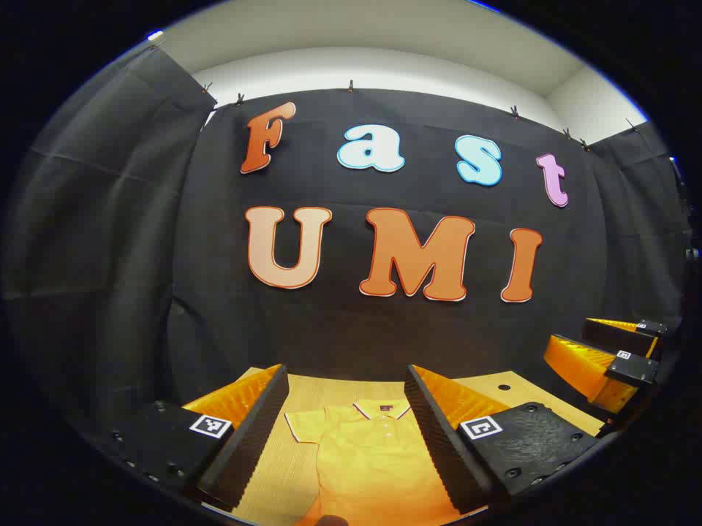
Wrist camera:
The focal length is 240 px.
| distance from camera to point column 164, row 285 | 68.3 cm. |
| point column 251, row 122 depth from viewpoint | 78.5 cm. |
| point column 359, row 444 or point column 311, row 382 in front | Point column 359, row 444. |
